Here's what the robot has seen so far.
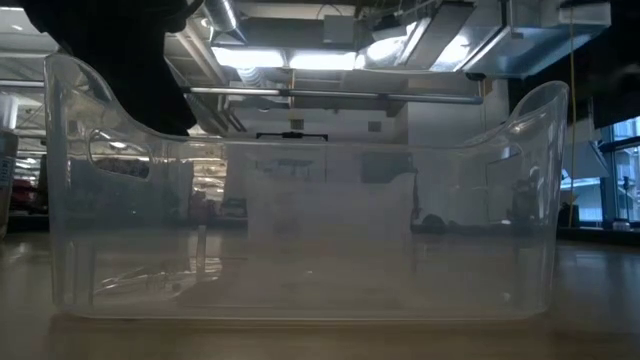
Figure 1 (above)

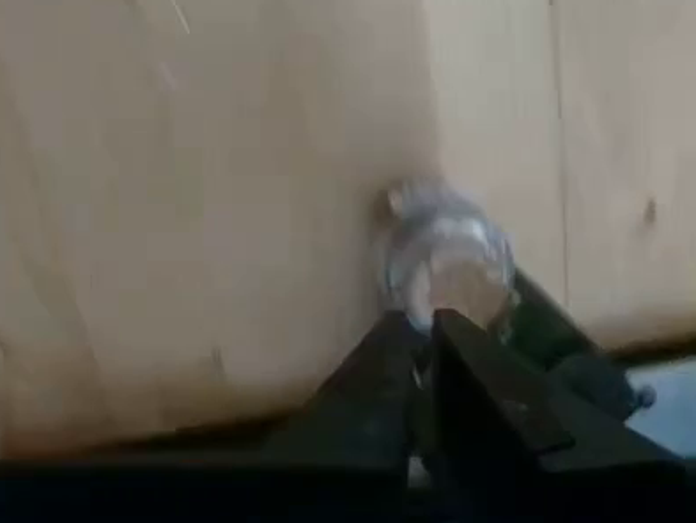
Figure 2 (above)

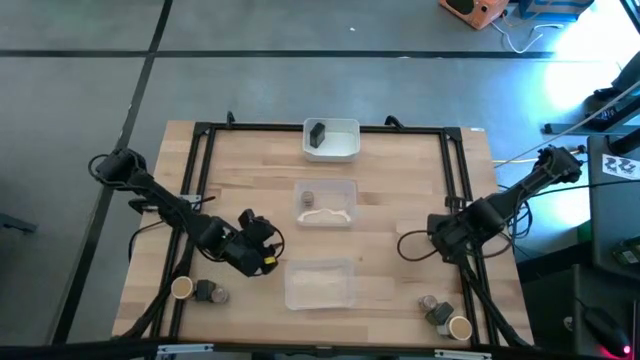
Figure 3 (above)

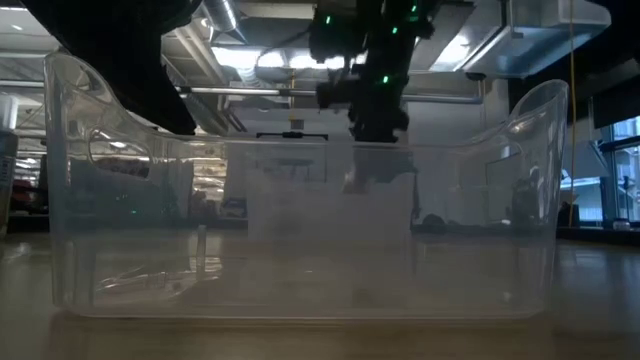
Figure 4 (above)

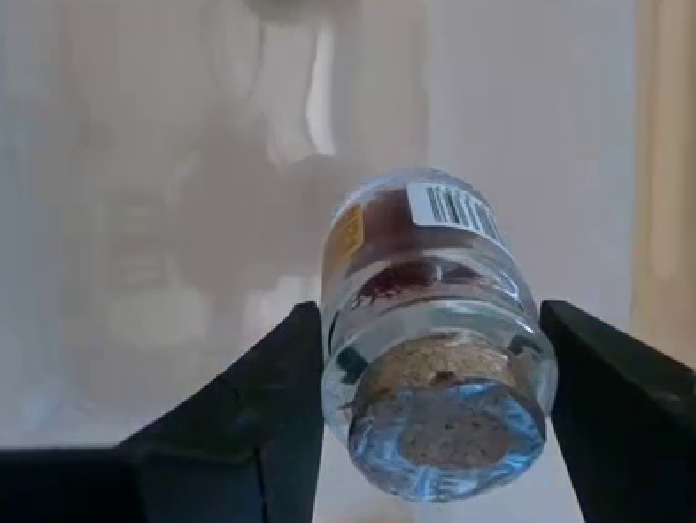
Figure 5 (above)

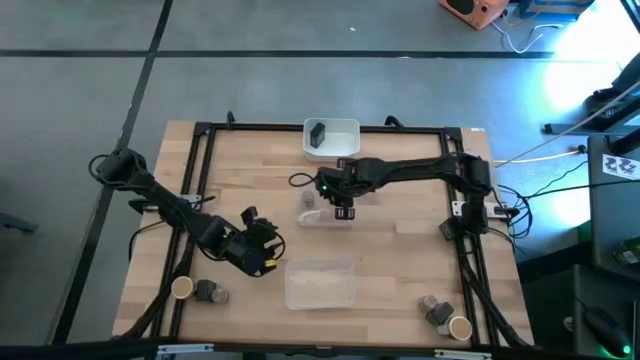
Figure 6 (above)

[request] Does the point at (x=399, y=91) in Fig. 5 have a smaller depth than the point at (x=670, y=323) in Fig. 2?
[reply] Yes
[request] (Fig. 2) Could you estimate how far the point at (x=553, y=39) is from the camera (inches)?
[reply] ~7.8 inches
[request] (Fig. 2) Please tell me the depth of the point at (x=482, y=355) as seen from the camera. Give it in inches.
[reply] ~3.3 inches
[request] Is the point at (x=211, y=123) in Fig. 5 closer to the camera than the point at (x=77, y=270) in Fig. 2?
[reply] Yes
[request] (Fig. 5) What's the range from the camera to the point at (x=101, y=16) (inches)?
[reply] ~6.2 inches
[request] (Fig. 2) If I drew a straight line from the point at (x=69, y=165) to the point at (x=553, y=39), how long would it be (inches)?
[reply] ~6.9 inches
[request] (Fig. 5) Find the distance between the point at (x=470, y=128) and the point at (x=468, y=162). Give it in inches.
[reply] ~0.4 inches
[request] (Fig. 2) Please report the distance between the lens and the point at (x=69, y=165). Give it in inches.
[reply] ~7.9 inches
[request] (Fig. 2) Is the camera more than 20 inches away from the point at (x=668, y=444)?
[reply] No
